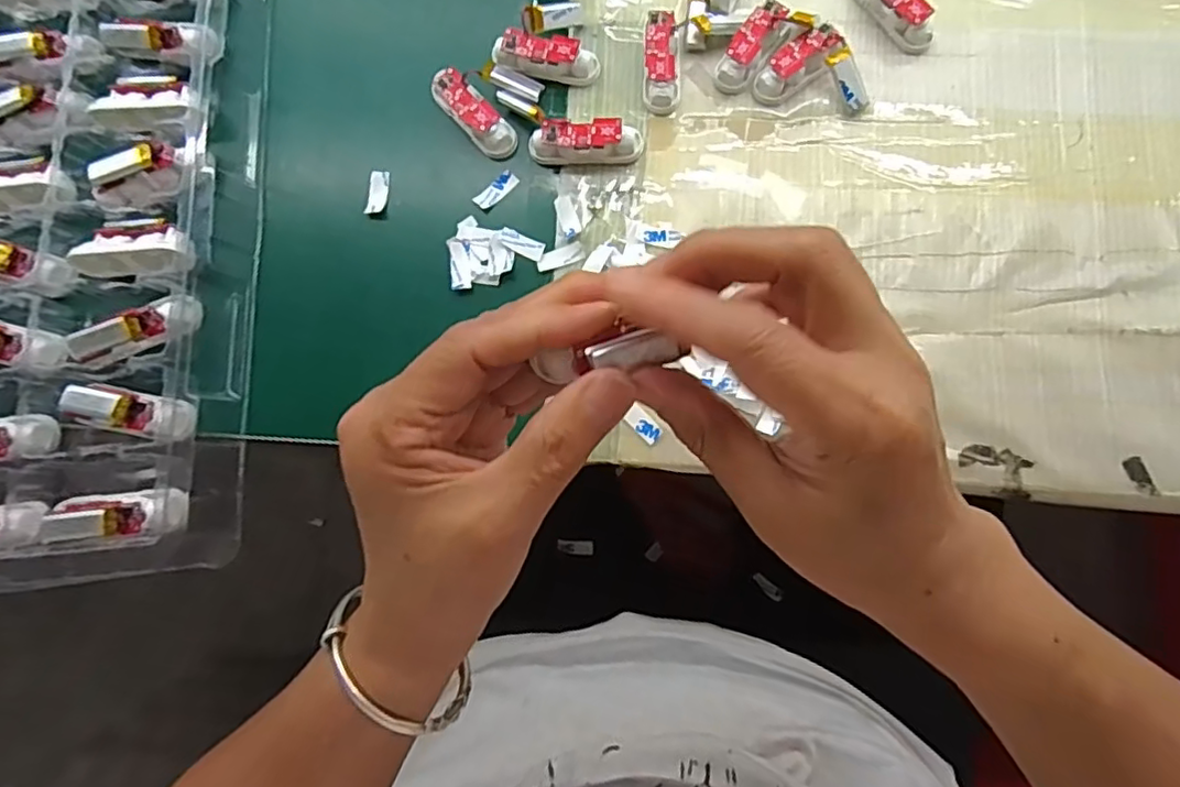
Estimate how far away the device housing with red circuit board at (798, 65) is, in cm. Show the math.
Edge pixels: (754, 100), (837, 31)
Actual size ≈ 6.2 cm
Size in the image = √((837 − 754)² + (100 − 31)²) = 108 px
Focal length ≈ 660 px
Distance from the camera = focal length × actual size / size in the image = 660 × 6.2 / 108 = 37.9 cm
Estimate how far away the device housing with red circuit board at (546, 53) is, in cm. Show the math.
Edge pixels: (492, 49), (601, 68)
Actual size ≈ 6.4 cm
Size in the image = √((601 − 492)² + (68 − 49)²) = 111 px
Distance from the camera = focal length × actual size / size in the image = 660 × 6.4 / 111 = 38.1 cm
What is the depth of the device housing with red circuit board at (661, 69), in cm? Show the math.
Edge pixels: (661, 9), (661, 116)
Actual size ≈ 6.1 cm
Size in the image = 116 − 9 = 107 px
Distance from the camera = focal length × actual size / size in the image = 660 × 6.1 / 107 = 37.6 cm
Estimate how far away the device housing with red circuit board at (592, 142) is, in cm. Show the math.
Edge pixels: (528, 143), (643, 140)
Actual size ≈ 6.5 cm
Size in the image = √((643 − 528)² + (143 − 140)²) = 115 px
Distance from the camera = focal length × actual size / size in the image = 660 × 6.5 / 115 = 37.3 cm
